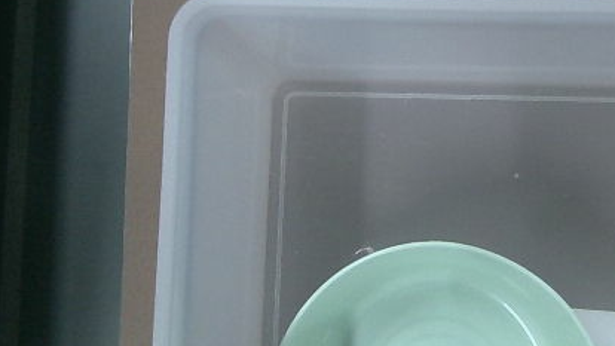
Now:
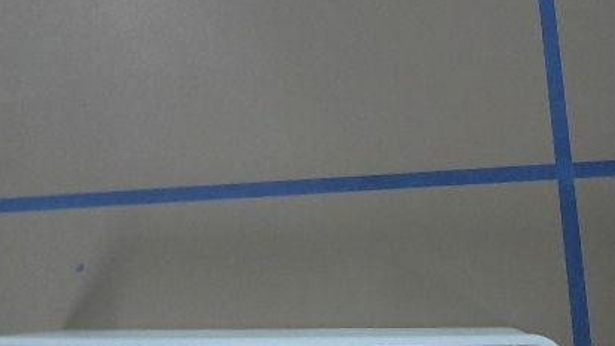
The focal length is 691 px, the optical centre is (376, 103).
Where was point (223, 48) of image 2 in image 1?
out of view
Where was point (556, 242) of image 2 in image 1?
out of view
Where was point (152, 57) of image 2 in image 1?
out of view
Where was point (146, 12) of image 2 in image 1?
out of view
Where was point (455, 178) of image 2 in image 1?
out of view
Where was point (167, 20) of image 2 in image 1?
out of view
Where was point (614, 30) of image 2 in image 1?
out of view
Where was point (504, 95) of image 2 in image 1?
out of view
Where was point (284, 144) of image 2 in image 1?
out of view
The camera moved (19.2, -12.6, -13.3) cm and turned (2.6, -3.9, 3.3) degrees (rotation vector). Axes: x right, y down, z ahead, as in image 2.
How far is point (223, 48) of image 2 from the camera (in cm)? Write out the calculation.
In image 1: out of view, so can't triangulate
Depth: about 45.6 cm
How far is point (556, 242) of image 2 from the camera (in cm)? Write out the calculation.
In image 1: out of view, so can't triangulate
Depth: about 40.9 cm
